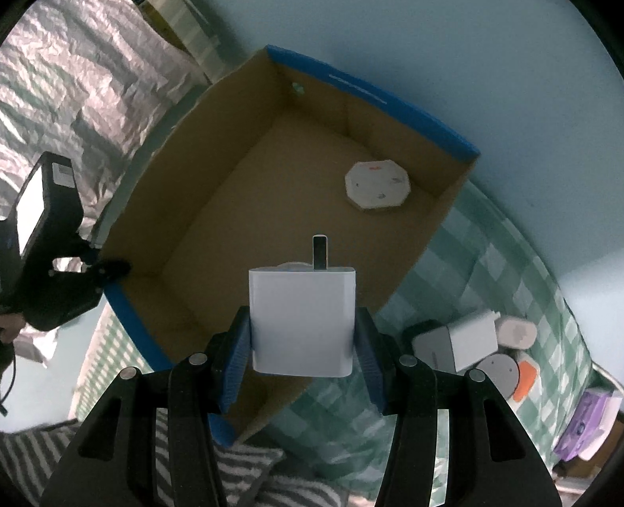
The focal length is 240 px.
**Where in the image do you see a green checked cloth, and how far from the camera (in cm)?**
450,273, 24 centimetres

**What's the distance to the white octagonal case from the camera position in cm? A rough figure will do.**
24 centimetres.

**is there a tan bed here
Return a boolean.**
False

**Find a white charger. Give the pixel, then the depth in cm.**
302,321, 10 centimetres

